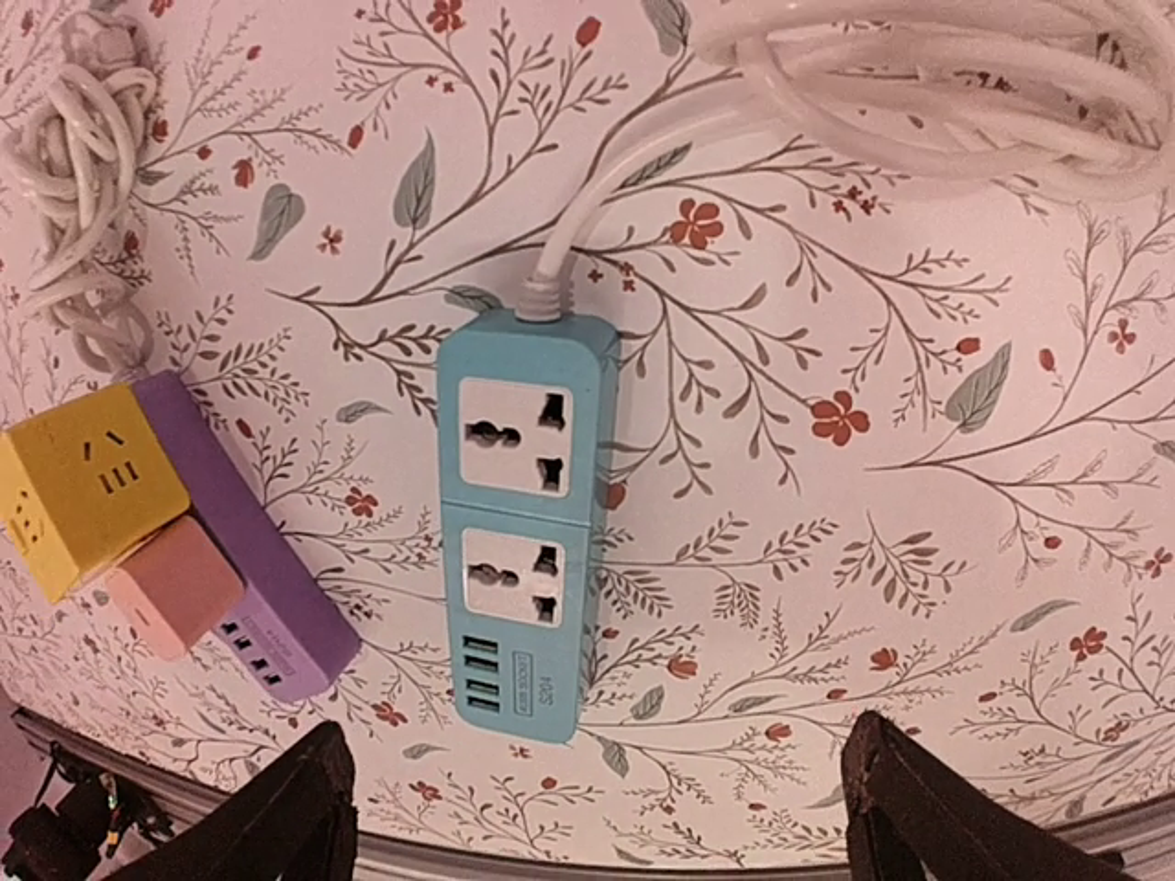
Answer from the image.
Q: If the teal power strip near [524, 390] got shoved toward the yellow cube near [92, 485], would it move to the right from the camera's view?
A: No.
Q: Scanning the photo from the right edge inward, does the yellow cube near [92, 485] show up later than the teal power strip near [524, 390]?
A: Yes.
